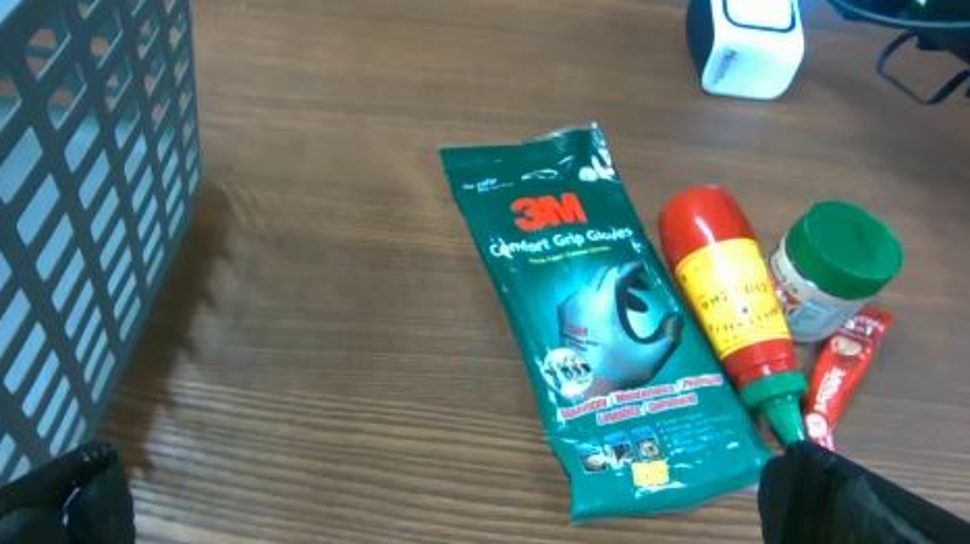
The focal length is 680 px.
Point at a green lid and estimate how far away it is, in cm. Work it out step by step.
Pixel: (844, 250)
Opposite edges: (806, 212), (881, 287)
Span in pixels = √((881 − 806)² + (287 − 212)²) = 106 px
Real span ≈ 6.3 cm
Depth = focal length × real span / span in pixels = 680 × 6.3 / 106 = 40.4 cm
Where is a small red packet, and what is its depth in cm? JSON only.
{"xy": [854, 341], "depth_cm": 46.8}
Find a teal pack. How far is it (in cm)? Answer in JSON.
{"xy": [651, 430], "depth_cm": 39.4}
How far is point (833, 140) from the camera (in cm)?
63.1
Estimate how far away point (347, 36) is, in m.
0.632
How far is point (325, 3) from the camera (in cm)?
66.0
